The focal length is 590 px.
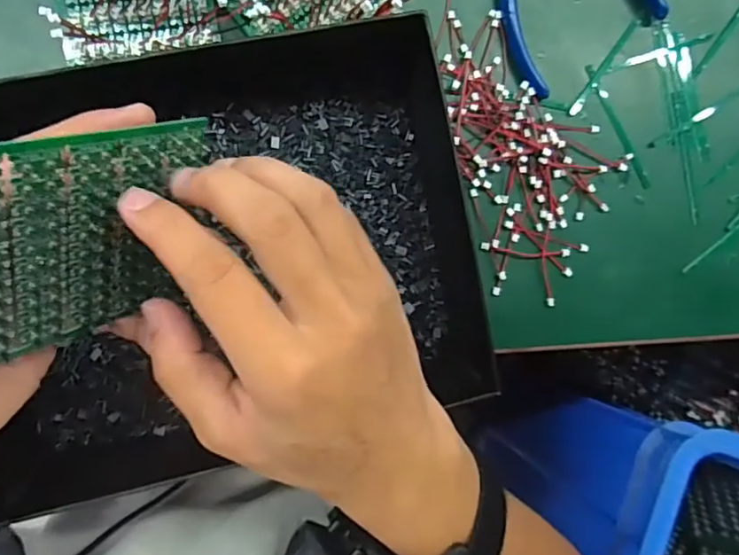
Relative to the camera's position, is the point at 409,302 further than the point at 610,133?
No

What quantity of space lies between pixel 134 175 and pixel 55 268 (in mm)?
41

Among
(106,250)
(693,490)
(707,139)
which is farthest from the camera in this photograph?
(693,490)

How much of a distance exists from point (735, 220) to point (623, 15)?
0.16 m

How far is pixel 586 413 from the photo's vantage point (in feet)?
1.93

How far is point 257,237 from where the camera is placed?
7.12 inches

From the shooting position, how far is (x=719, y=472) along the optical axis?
2.182 ft

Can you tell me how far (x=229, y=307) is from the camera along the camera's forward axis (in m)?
0.18

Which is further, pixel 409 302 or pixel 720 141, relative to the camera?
pixel 720 141

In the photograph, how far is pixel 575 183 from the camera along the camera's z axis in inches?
14.74

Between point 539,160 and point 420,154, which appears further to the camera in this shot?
point 539,160

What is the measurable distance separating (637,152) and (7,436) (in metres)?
0.40

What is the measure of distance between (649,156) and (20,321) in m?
0.37

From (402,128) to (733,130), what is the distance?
0.797 ft

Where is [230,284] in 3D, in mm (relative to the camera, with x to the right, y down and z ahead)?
(-43, 2, 184)

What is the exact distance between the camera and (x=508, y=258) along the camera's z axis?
0.37 m

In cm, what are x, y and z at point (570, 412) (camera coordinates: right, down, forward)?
(20.0, 13.3, 61.0)

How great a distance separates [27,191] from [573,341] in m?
0.32

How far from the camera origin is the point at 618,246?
0.38 metres

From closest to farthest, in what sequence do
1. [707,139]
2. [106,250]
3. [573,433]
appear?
1. [106,250]
2. [707,139]
3. [573,433]

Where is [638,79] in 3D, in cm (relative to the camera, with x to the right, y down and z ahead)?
(17.6, -13.0, 38.2)

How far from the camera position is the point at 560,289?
377 mm

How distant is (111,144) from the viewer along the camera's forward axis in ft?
0.63
